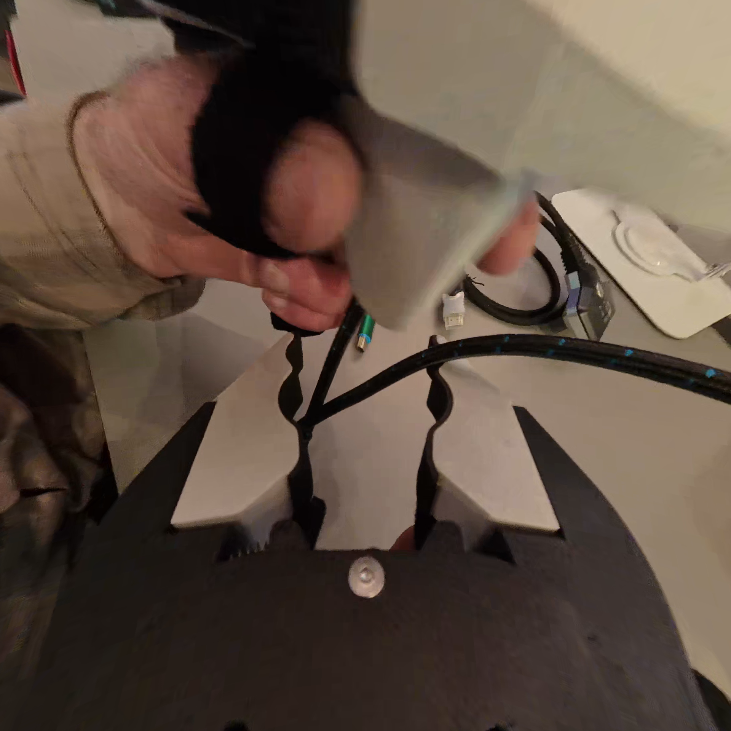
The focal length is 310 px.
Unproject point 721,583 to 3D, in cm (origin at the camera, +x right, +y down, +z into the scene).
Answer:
(26.4, 16.2, 22.8)

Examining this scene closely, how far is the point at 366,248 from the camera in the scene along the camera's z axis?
0.066m

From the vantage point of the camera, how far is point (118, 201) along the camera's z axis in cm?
11.9

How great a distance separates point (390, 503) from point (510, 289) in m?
0.242

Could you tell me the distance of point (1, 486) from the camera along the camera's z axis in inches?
5.68

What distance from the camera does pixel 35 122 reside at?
113 millimetres

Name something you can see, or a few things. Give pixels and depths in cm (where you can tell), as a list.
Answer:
- green plug (366, 330)
- white plug (454, 312): 26.4 cm
- small grey switch (589, 304): 25.9 cm
- black cable (514, 312)

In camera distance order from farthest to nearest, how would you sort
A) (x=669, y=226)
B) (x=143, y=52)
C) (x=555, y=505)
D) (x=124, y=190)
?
(x=669, y=226) > (x=143, y=52) > (x=124, y=190) > (x=555, y=505)

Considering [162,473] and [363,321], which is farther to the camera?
[363,321]

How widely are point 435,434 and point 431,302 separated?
3.7 cm

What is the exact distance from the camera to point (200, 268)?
0.136m

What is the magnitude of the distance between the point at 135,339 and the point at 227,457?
19.8 cm

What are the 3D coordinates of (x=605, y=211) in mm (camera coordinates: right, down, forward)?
(318, -205, 407)

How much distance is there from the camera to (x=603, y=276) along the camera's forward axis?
0.355 m

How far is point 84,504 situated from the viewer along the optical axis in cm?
19.3

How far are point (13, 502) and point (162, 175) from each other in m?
0.181

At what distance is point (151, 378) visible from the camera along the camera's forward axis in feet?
0.682

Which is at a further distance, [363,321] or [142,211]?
[363,321]
